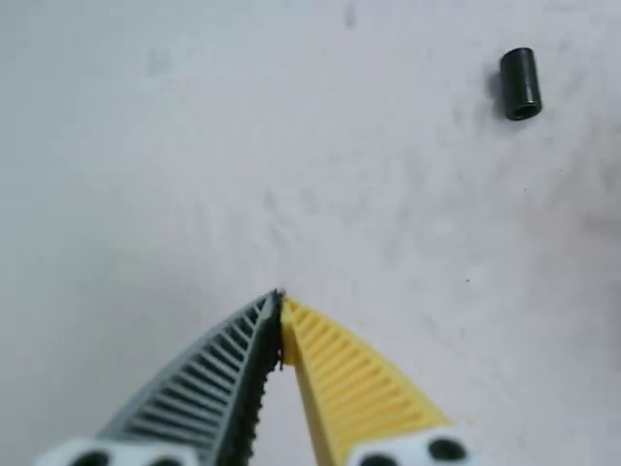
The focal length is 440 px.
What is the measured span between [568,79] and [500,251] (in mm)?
111

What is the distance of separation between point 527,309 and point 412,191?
0.279 ft

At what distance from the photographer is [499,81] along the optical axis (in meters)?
0.26

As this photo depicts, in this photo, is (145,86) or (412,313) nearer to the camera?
(412,313)

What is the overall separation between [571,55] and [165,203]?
0.27m

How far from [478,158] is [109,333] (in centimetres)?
24.3

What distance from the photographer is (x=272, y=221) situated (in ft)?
0.88

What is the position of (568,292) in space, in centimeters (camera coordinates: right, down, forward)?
(12.4, 2.8, 21.3)

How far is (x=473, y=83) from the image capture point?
0.866ft

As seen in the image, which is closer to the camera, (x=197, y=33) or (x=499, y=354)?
(x=499, y=354)

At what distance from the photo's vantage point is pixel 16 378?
10.94 inches

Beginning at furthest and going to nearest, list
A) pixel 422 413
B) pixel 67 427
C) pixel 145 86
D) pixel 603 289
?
pixel 145 86 > pixel 67 427 > pixel 603 289 > pixel 422 413

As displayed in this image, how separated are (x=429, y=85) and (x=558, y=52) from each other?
2.94 inches

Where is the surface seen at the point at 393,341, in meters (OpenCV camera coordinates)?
(0.042, 0.055, 0.226)

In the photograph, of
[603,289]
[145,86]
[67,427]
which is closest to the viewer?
[603,289]

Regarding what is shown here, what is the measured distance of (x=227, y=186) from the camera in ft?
0.93

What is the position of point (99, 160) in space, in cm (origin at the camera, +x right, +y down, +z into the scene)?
(-15.5, -5.4, 32.1)

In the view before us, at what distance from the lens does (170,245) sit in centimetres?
28.0

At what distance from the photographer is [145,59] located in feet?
1.13

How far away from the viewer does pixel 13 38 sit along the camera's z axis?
40.3 centimetres

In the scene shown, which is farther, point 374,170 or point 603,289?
point 374,170

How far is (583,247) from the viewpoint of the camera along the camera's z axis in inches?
8.58

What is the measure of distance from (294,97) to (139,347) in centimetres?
18.7
